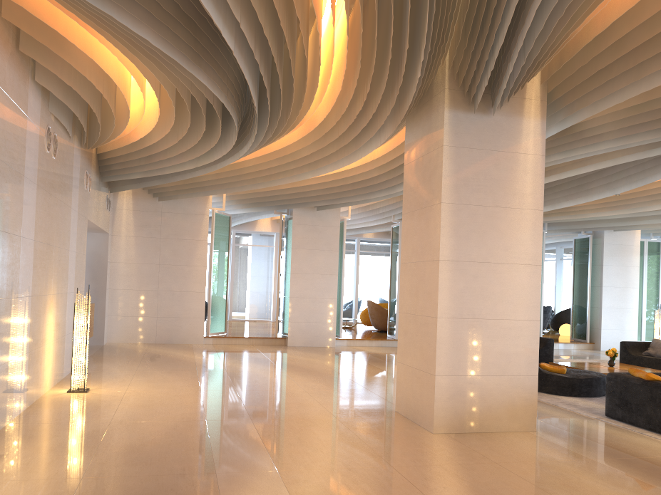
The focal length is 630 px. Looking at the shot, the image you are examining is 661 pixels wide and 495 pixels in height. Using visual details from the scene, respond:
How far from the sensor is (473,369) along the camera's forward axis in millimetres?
6843

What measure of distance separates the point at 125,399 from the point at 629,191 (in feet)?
36.5

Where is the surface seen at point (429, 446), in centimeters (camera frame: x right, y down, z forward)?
(98, 197, 615)

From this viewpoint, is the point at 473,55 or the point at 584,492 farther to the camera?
the point at 473,55

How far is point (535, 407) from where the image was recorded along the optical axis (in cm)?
699

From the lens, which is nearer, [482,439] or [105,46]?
[482,439]

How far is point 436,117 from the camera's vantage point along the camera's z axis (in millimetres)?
7130

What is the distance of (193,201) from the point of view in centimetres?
1597

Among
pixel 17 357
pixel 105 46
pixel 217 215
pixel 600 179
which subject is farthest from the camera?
pixel 217 215

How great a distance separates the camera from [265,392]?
8.95 m

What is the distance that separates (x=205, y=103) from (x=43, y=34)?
227 centimetres

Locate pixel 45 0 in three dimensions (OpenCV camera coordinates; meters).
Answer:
(-2.67, -2.32, 6.11)

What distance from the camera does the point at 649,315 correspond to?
19.1 m

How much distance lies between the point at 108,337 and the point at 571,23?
1301cm

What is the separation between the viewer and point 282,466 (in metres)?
5.28

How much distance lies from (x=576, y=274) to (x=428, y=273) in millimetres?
13757

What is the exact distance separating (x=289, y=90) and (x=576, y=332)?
46.2 feet

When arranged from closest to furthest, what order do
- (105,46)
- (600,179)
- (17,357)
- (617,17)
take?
1. (617,17)
2. (17,357)
3. (105,46)
4. (600,179)

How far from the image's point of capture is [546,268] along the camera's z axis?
84.9ft

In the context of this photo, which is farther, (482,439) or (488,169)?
(488,169)

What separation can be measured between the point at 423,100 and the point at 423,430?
3.83 meters

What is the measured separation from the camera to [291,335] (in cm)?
1605

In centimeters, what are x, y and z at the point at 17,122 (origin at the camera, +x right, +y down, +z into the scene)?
(-316, -126, 653)
